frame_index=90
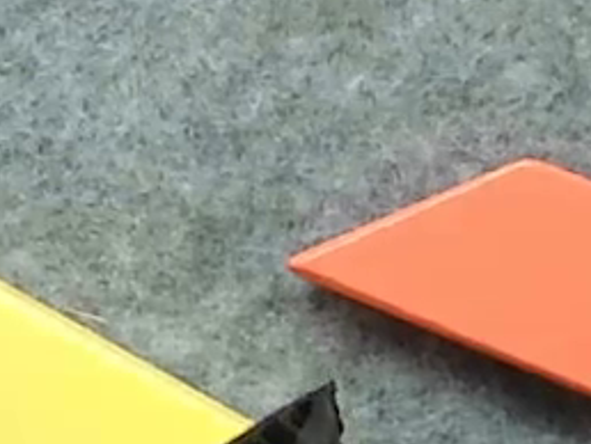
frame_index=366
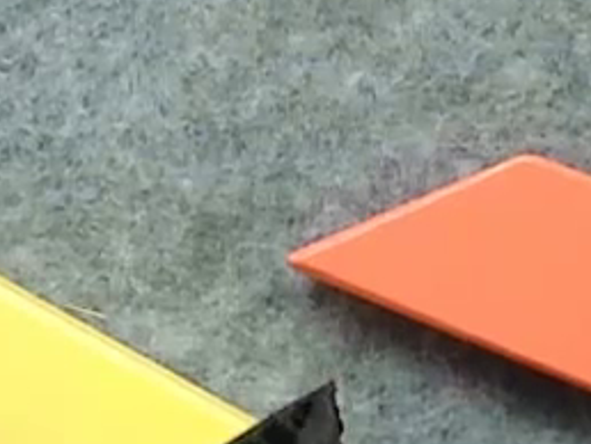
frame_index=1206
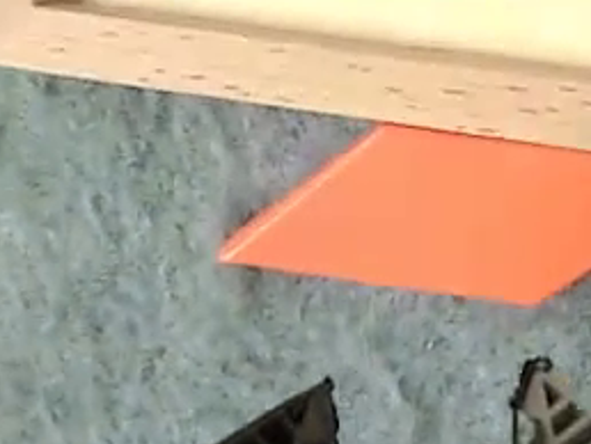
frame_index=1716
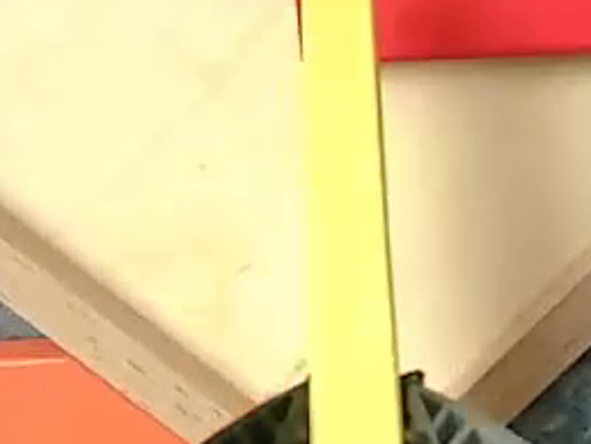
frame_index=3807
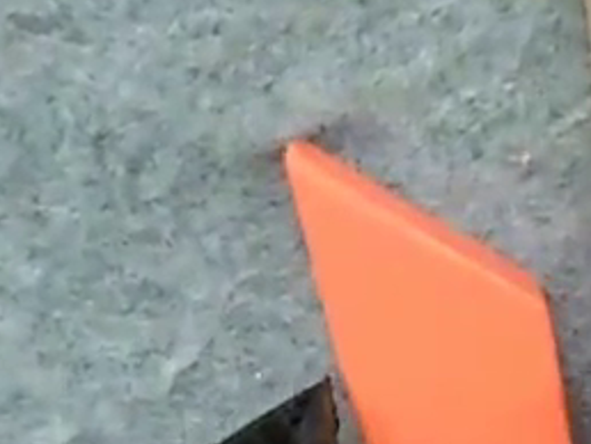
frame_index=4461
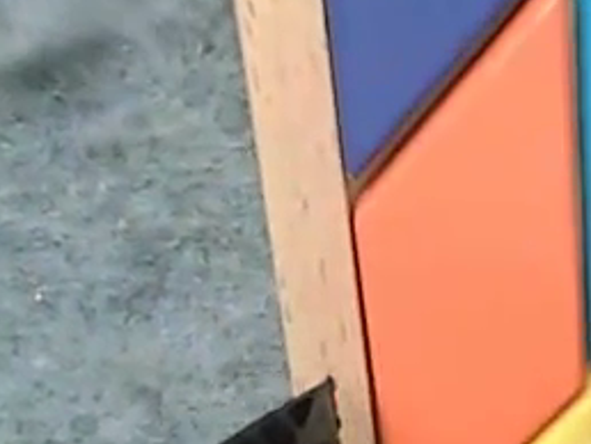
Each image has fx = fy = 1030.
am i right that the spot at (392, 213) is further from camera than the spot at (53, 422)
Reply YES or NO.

NO

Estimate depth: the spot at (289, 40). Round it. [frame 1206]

In camera coordinates, the spot at (289, 40) has a depth of 6in.

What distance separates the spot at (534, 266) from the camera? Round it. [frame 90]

From the look of it, the spot at (534, 266) is 5in from the camera.

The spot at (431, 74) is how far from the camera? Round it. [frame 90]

The spot at (431, 74) has a depth from the camera of 6in.

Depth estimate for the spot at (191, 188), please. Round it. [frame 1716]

The spot at (191, 188) is at a depth of 7in.

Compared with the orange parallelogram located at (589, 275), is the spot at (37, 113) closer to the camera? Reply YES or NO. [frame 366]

NO

